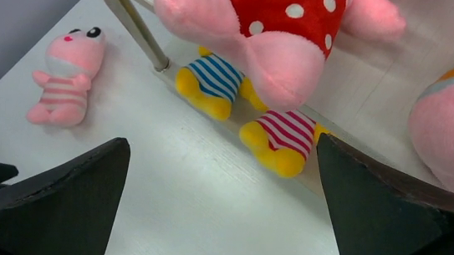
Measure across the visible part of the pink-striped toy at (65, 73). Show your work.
Physical size ≈ 17.6 cm
Edge pixels: (49, 124), (80, 29)
Size in pixels = √((80 - 49)² + (124 - 29)²) = 100 px
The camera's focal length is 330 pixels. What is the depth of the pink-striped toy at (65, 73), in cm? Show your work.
Depth = focal length × physical size / size in pixels = 330 × 17.6 / 100 = 58.1 cm
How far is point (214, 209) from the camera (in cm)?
52.2
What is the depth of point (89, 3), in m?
0.709
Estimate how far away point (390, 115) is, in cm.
18.9
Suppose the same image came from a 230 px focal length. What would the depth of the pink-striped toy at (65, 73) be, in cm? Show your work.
Depth = focal length × physical size / size in pixels = 230 × 17.6 / 100 = 40.5 cm
